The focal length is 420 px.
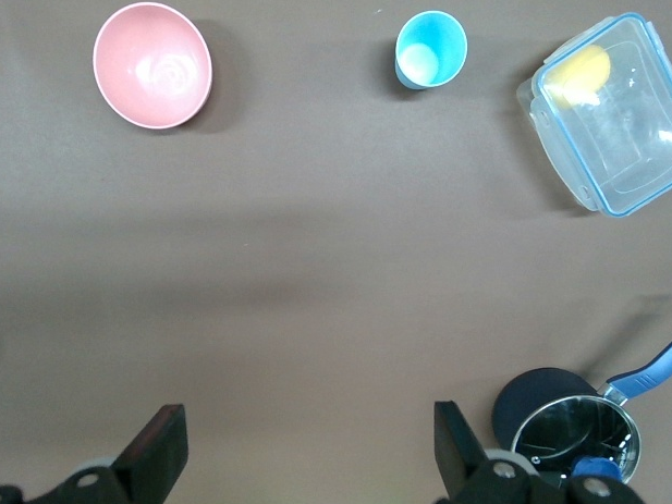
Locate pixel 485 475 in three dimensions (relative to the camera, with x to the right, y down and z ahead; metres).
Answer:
(0.037, 0.055, 0.102)

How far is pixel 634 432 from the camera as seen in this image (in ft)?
1.815

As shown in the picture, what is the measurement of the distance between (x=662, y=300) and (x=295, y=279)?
0.521 m

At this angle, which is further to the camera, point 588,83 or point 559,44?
point 559,44

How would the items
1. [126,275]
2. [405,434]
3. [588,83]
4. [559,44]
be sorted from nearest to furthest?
[588,83] → [559,44] → [126,275] → [405,434]

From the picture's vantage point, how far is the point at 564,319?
1.952 feet

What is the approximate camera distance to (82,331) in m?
0.605

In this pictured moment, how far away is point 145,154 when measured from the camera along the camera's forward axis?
0.551m

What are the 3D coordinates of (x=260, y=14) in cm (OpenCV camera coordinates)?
(-9.2, -29.0, 51.4)

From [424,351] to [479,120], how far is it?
32.5 centimetres

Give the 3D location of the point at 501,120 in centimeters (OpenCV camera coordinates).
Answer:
(21.2, -16.9, 53.8)

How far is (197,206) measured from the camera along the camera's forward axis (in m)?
0.565

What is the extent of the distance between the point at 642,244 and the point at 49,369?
2.838ft

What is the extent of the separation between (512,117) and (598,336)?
0.340 meters

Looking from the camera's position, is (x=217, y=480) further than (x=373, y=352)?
Yes

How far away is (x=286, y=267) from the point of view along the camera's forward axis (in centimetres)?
58.2

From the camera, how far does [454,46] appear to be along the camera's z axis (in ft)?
1.564

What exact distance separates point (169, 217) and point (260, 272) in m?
0.143

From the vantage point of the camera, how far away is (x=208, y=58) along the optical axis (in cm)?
48.3

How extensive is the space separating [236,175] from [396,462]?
1.612 feet

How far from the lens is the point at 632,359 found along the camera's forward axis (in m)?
0.608

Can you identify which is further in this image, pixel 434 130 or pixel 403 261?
pixel 403 261

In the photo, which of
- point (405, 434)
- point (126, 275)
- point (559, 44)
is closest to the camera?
point (559, 44)
